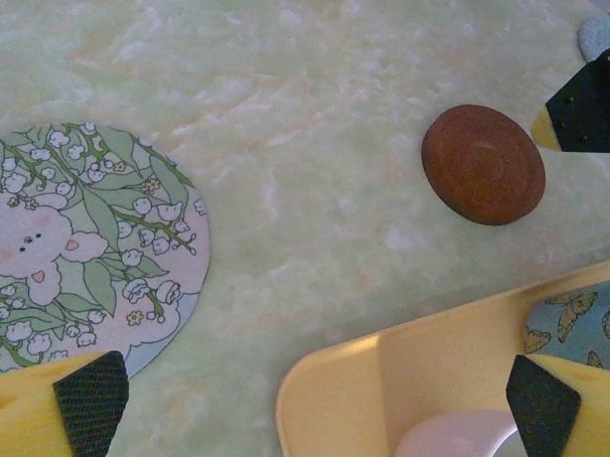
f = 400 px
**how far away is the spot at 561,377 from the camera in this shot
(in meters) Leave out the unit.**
0.073

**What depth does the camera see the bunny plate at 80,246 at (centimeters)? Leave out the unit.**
24.6

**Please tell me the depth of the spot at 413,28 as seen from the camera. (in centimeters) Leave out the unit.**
37.7

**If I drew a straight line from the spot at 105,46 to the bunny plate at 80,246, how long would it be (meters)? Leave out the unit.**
0.161

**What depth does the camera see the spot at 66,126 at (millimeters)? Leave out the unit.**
271

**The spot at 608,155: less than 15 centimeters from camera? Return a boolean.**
False

